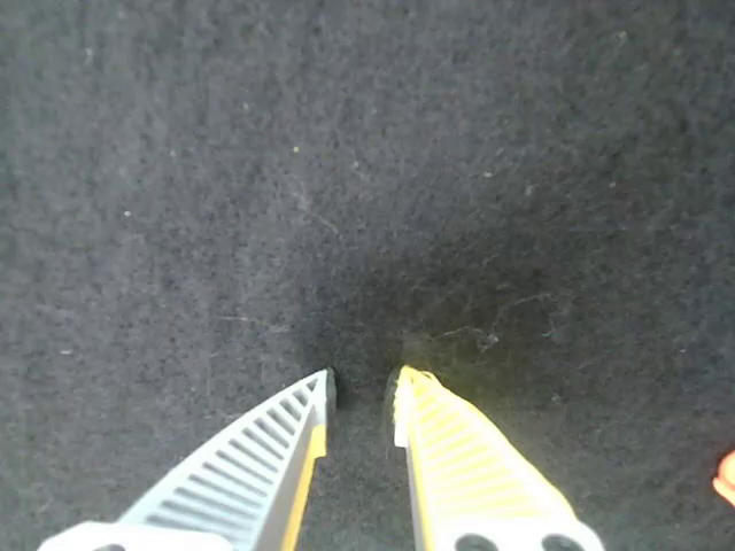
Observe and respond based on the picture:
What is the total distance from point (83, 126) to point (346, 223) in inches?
2.44

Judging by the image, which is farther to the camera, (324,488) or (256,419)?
(324,488)

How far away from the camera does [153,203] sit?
122 mm

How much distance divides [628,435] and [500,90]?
9.6 centimetres

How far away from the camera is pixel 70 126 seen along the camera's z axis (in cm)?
11.6

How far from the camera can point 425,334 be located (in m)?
0.13

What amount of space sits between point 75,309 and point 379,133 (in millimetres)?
90

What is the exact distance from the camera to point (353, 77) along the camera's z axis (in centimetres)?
10.6

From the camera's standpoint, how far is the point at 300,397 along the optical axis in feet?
0.36

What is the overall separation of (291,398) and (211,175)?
0.05 m

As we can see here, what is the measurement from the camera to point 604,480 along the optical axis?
14.5 centimetres

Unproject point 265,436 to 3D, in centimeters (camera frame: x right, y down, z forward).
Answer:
(-1.6, 3.0, 9.6)

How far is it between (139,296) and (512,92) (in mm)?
100

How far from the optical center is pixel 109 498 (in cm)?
16.5

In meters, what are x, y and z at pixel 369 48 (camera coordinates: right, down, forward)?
(0.003, -0.044, 0.104)

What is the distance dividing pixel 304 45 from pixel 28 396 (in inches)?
4.91

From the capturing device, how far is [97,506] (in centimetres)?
16.7

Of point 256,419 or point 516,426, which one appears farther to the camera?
point 516,426

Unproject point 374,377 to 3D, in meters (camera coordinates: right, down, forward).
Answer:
(0.005, 0.028, 0.137)

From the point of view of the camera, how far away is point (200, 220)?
0.12 m
